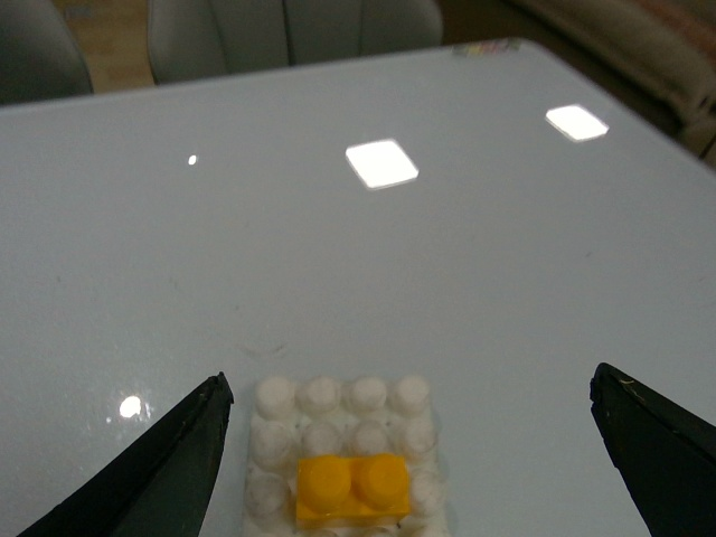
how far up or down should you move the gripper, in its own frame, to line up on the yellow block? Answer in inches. Moving 5.6 in down aligns it.
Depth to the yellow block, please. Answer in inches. About 9.1 in from the camera.
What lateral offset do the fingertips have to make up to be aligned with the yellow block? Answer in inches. Roughly 0.3 in left.
